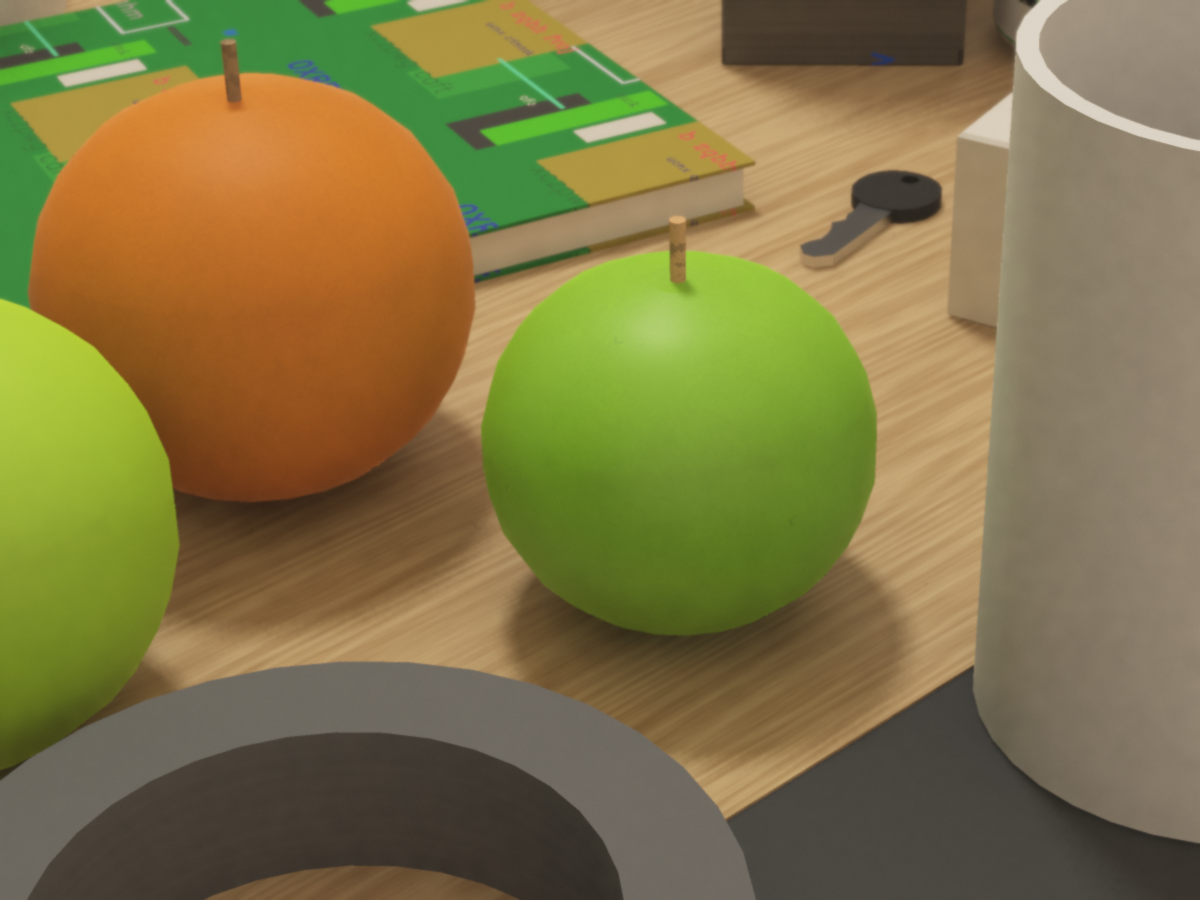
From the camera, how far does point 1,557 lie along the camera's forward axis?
33.8 cm

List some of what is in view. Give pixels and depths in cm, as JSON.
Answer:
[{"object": "key", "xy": [875, 212], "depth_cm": 52.4}]

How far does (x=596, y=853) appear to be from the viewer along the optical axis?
32.6cm

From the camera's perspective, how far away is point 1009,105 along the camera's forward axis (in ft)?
1.573

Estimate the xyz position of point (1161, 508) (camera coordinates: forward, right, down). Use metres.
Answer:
(0.331, 0.074, 0.008)

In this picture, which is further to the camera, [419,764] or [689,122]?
[689,122]

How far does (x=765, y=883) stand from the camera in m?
0.352

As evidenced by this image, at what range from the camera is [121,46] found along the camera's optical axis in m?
0.589

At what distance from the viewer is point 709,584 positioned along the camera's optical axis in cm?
37.5

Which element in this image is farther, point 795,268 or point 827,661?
point 795,268

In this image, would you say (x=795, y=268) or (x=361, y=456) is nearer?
(x=361, y=456)

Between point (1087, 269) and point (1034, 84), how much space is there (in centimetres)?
2.5

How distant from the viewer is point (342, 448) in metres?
0.413

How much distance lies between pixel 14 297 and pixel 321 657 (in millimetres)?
125

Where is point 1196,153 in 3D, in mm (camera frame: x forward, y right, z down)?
(304, 73, -36)

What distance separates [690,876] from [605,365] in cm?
8.7

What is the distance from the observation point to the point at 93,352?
14.54 inches

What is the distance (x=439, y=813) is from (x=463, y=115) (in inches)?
9.34
